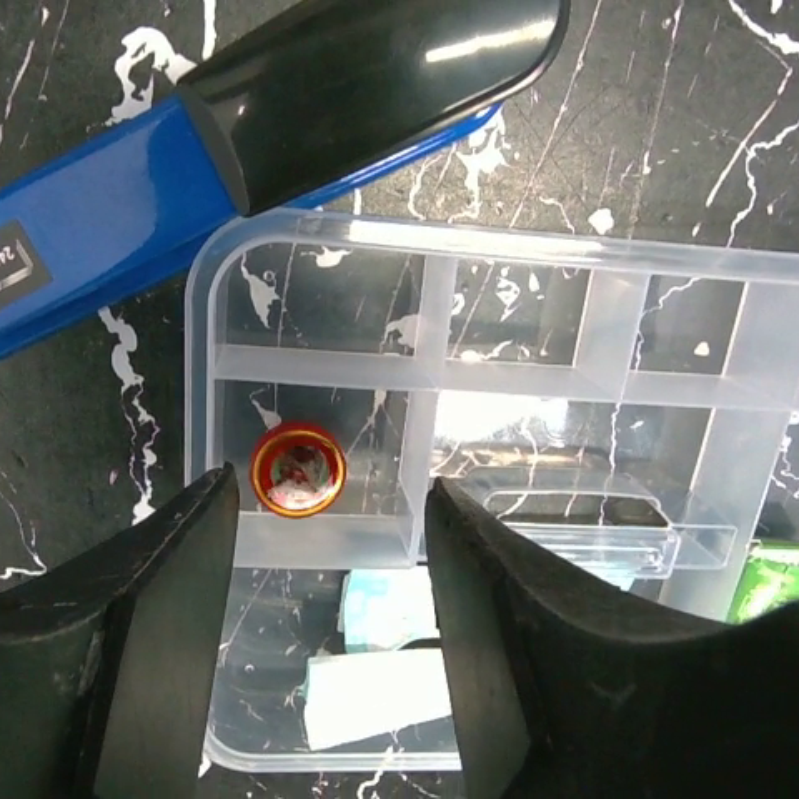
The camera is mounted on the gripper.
lateral correction for the green packet at pixel x=798, y=585: right
finger-to-small round red tin at pixel x=297, y=468 gap (cm): 2.4
